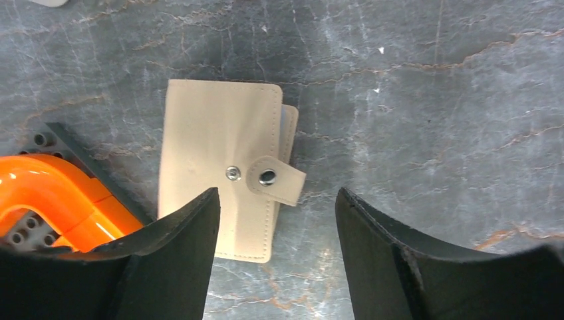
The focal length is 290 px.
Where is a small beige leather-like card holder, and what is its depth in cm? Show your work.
Position in the image: (223, 177)
Opposite edges: (225, 258), (240, 82)
Span in pixels = √((240 − 225)² + (258 − 82)²) = 177 px
Real span ≈ 10.2 cm
Distance = focal length × real span / span in pixels = 290 × 10.2 / 177 = 16.7 cm
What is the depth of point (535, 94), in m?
0.17
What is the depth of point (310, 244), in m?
0.20
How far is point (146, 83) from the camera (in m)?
0.18
